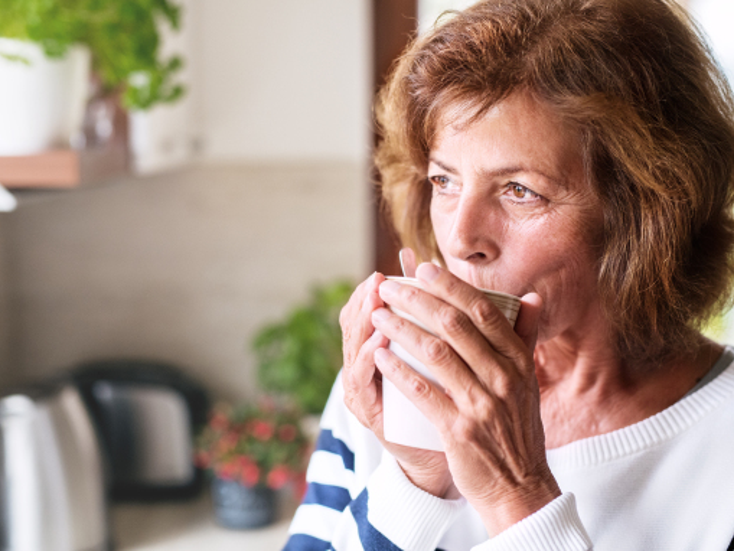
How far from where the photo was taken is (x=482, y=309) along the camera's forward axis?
0.69 metres

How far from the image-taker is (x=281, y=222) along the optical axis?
217 centimetres

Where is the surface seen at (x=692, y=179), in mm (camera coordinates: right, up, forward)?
(342, 101, 859)

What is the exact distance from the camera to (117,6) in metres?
1.36

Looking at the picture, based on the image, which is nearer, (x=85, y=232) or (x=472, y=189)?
(x=472, y=189)

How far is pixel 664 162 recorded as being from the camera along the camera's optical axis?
2.75ft

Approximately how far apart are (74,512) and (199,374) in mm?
713

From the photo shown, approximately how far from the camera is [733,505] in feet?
2.78

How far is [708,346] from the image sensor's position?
998 millimetres

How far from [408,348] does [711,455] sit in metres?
0.40

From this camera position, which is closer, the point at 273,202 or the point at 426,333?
the point at 426,333

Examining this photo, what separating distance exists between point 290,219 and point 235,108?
0.32m

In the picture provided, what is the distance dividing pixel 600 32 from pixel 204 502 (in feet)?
4.81

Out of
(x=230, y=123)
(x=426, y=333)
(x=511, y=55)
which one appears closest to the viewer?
(x=426, y=333)

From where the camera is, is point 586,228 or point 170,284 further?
point 170,284

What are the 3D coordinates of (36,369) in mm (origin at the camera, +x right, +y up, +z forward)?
(-887, -254, 2212)

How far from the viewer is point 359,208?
2162mm

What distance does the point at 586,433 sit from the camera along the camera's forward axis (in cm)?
95

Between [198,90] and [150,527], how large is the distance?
3.52ft

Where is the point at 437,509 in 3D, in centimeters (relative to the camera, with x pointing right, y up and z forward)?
(8, -25, 88)

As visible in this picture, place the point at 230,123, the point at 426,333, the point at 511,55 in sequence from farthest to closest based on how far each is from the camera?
the point at 230,123 > the point at 511,55 > the point at 426,333

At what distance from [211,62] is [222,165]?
262 millimetres

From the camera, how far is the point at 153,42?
4.64ft
